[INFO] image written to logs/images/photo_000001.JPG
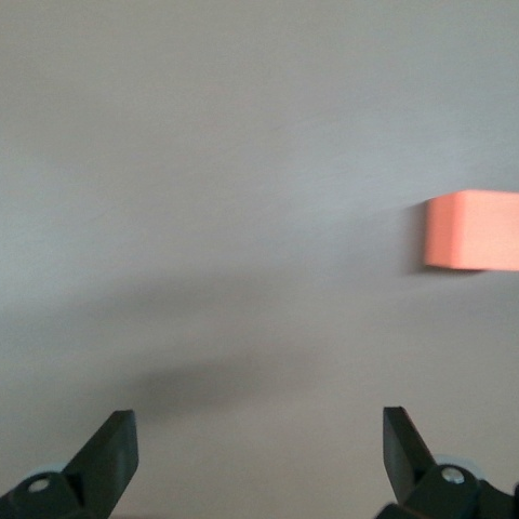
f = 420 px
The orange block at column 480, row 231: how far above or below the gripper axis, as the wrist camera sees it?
6.4 centimetres up.
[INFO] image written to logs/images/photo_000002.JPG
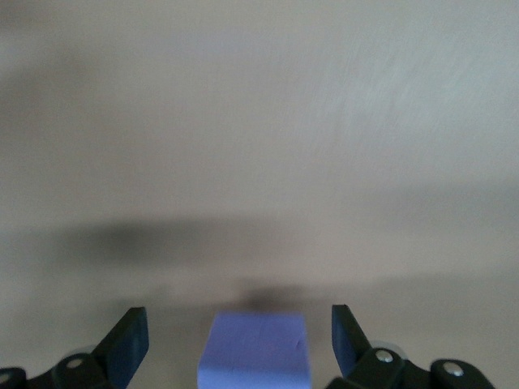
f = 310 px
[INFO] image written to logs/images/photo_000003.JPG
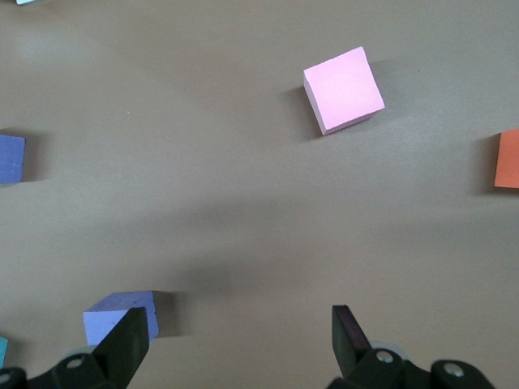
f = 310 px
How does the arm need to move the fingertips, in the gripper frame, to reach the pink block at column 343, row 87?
9.2 centimetres right, 14.7 centimetres up and 15.4 centimetres forward.
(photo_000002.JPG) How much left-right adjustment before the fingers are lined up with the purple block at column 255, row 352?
0.8 centimetres right.
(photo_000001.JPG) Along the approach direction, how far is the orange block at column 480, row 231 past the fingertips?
16.1 centimetres.
